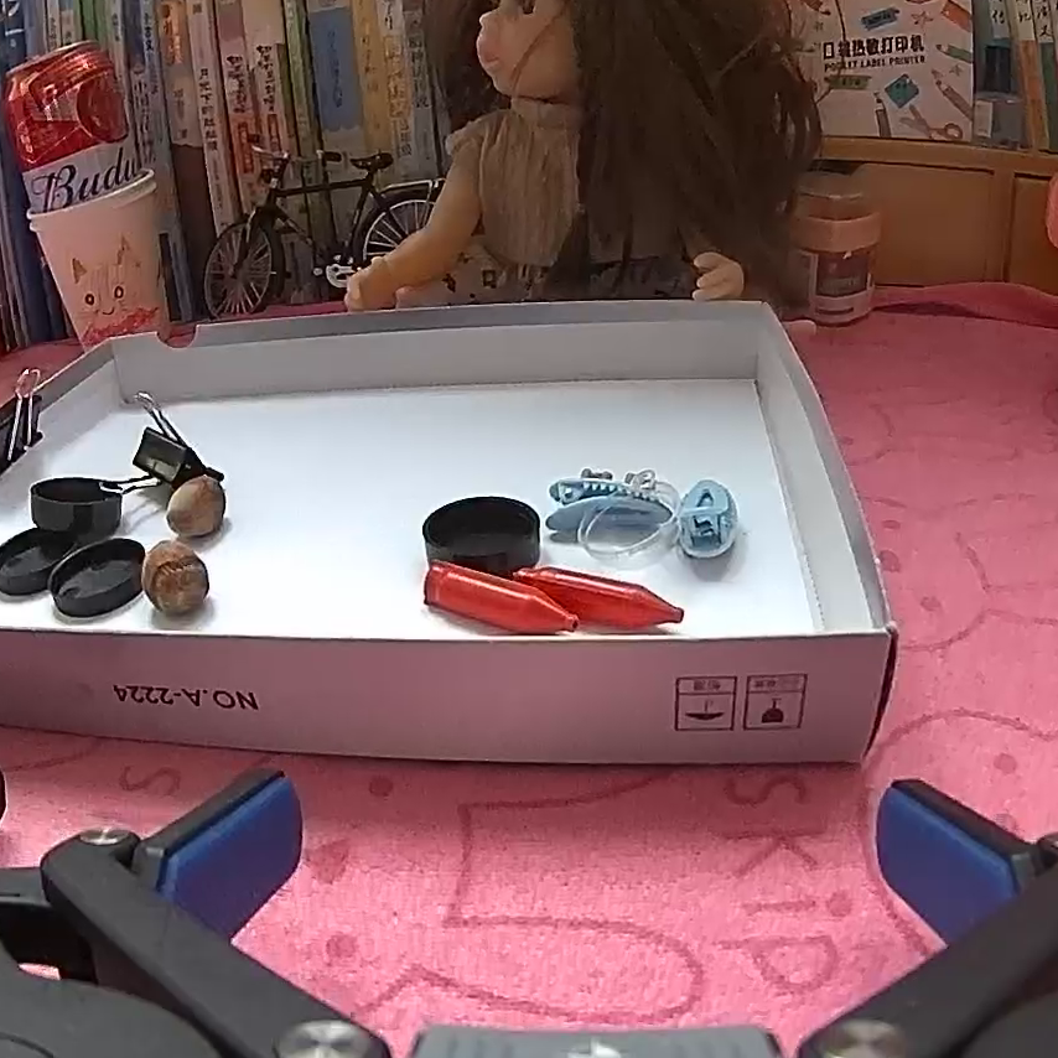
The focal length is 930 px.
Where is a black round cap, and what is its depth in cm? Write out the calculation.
Location: (481, 533)
Edge pixels: (423, 535), (540, 535)
Apparent size = 540 − 423 = 117 px
True size ≈ 3.5 cm
Depth = focal length × true size ÷ apparent size = 930 × 3.5 ÷ 117 = 27.8 cm
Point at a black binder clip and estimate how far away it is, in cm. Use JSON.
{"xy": [164, 454], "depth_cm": 29.7}
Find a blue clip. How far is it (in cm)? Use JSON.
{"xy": [708, 522], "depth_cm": 25.6}
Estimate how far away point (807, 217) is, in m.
0.419
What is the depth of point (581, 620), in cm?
23.5
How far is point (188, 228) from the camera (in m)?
0.508
